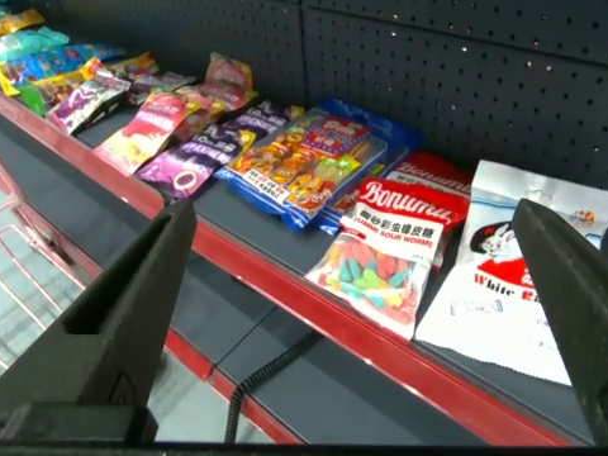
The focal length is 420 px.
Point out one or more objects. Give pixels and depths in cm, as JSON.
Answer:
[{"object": "white bag", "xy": [512, 274], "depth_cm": 39.6}]

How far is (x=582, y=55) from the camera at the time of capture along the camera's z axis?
1.391 ft

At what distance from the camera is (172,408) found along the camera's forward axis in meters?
0.901

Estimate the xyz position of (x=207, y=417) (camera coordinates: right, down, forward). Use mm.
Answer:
(-199, 395, 876)

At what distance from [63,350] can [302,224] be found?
409 mm

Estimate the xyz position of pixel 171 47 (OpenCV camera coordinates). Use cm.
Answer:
(-27.3, -37.5, 88.1)

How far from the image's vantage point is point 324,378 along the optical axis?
2.653 feet

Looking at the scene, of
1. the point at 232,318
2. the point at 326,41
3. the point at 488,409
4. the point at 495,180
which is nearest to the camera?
the point at 488,409

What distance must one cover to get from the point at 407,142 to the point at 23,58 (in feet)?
2.679

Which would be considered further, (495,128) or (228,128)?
(228,128)

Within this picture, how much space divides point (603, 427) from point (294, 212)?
0.424 m

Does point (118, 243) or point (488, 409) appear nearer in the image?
point (488, 409)

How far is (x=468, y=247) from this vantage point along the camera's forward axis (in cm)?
41.8

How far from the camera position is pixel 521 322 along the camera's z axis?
1.224 feet

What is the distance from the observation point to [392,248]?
1.443ft

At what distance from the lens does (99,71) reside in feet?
2.684

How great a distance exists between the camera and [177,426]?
87.9 cm
